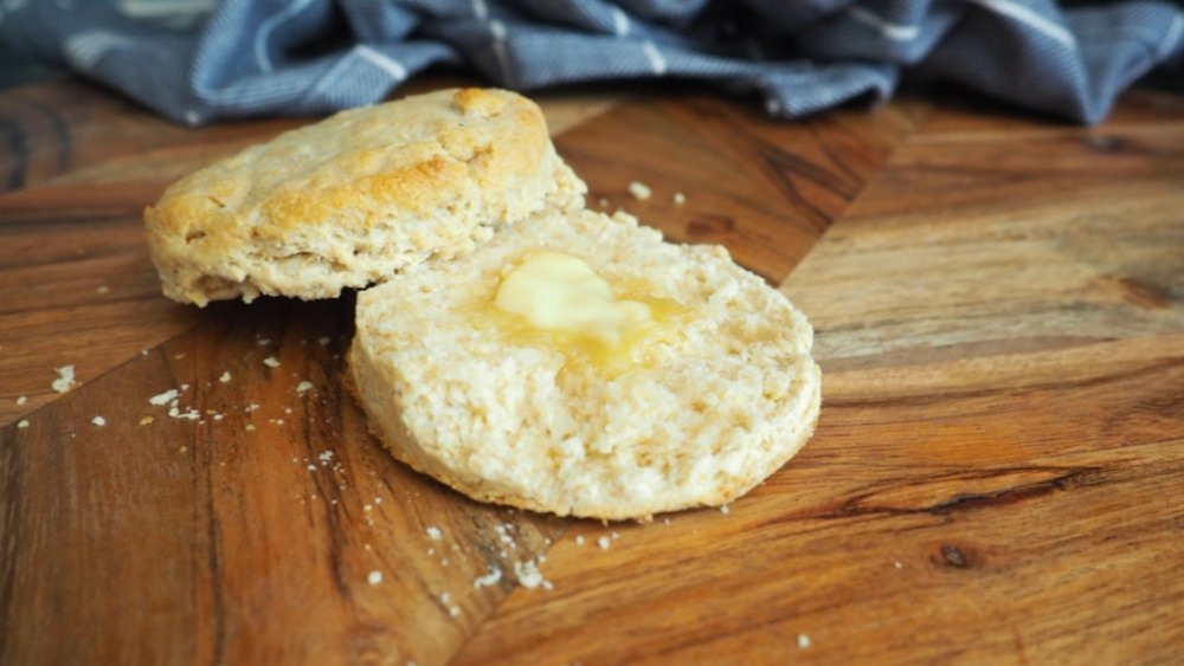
Which is at less depth: the biscuit top half at pixel (358,195) or point (75,291)? Tell me briefly.
Closer: the biscuit top half at pixel (358,195)

What depth would a depth sensor at the camera report for the melting butter? Tell me briefly.
Depth: 239 millimetres.

Guess how far the biscuit at pixel (579,402) is from the lens. Tell me briefly.
229 millimetres from the camera.

From where this photo was taken, how far away is point (454,247)? Tell me briefly.
246 millimetres.

Please tell me the depth of point (902,284) as seen from the camera. Tell me briefly.
288 millimetres from the camera.

